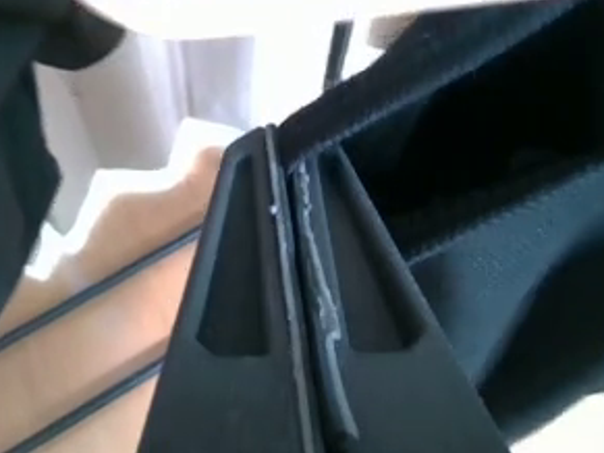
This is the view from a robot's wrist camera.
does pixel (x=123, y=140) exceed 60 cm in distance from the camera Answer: Yes.
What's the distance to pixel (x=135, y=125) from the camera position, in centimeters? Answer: 106.1
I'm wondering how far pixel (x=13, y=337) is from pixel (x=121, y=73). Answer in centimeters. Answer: 46.6
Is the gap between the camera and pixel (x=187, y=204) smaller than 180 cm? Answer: Yes.
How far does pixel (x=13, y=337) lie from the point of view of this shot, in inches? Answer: 41.9
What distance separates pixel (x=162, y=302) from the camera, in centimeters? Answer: 112.2
